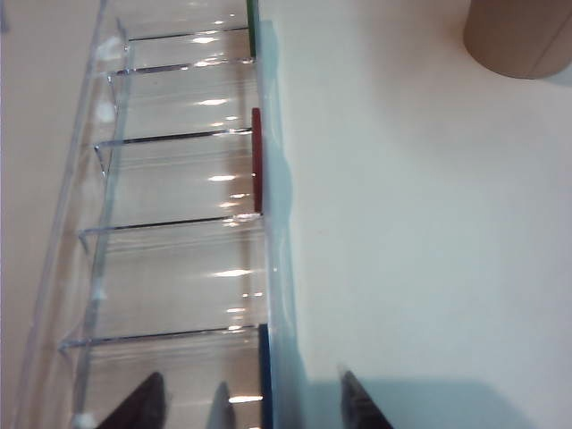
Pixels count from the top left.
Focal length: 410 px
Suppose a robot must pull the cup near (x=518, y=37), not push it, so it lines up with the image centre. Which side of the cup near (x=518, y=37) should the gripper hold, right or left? Left.
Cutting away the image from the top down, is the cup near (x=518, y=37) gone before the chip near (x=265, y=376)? Yes.
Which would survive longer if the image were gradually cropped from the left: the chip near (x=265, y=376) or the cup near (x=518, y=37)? The cup.
